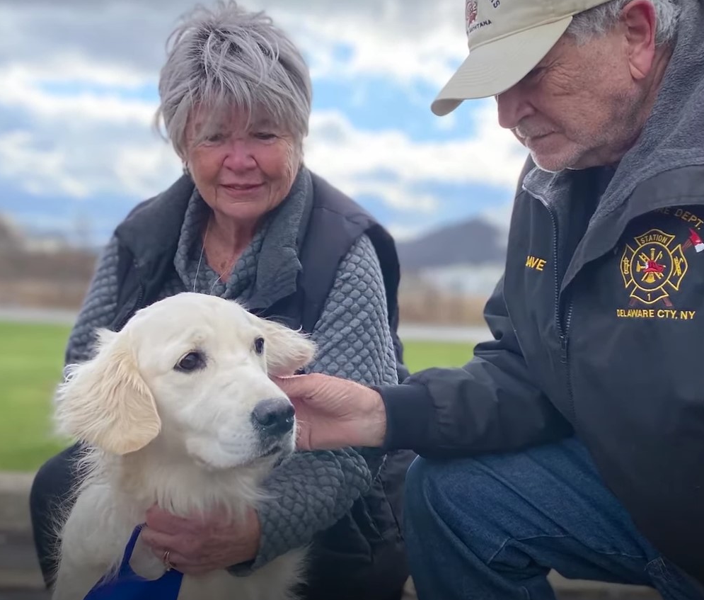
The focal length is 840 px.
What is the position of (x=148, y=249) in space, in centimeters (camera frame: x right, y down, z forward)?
(-63, -16, 261)

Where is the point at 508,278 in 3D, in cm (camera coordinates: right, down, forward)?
(44, -6, 237)

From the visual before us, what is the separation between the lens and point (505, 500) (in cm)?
225

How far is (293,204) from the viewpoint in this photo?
2.60m

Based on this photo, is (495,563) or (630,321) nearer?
(630,321)

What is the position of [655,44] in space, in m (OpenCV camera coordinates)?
(0.73, -0.62, 2.04)

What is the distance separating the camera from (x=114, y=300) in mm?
2677

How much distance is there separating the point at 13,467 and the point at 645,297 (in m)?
3.27

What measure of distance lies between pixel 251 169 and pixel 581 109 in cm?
99

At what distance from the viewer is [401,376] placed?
2.79 metres

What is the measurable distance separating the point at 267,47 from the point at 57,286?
2.33 meters

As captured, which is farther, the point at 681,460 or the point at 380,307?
the point at 380,307

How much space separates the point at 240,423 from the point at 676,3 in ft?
4.79

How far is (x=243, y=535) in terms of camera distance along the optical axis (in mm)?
2204

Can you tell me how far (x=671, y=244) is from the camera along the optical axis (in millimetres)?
1860

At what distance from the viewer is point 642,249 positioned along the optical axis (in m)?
1.90

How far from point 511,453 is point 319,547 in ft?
2.12

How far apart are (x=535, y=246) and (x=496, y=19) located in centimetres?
59

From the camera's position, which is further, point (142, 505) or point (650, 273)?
point (142, 505)

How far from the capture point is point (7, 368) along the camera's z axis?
5.38 metres

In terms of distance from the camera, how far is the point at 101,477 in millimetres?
2293
